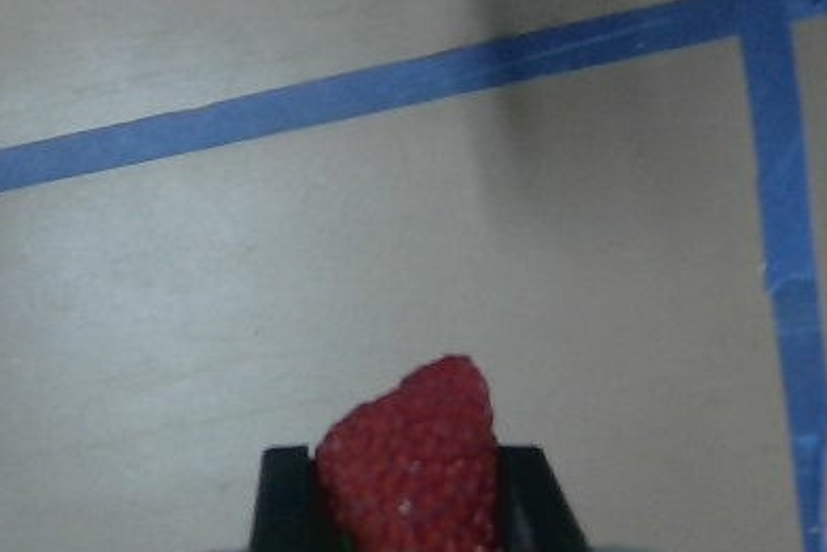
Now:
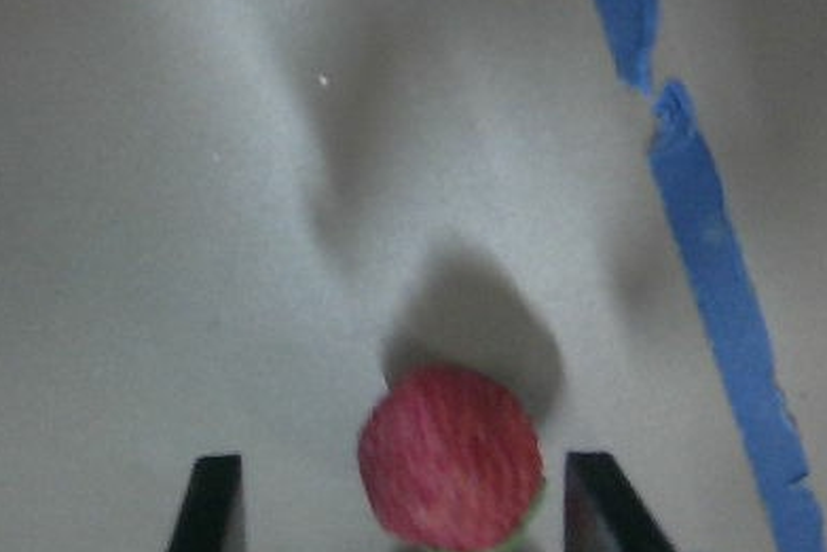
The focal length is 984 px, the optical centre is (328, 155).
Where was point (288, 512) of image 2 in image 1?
out of view
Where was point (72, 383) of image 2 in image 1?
out of view
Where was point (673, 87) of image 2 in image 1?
out of view
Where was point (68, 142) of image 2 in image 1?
out of view
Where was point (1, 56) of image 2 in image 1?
out of view
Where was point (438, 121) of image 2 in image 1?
out of view
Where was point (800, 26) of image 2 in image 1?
out of view
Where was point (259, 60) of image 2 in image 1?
out of view
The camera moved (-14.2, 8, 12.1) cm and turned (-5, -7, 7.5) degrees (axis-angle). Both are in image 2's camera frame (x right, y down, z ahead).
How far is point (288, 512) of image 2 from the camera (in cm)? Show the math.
Same point in image 1: out of view, so can't triangulate
Depth by eye ~ 20.9 cm
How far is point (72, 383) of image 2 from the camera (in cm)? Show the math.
Same point in image 1: out of view, so can't triangulate
Depth by eye ~ 20.4 cm
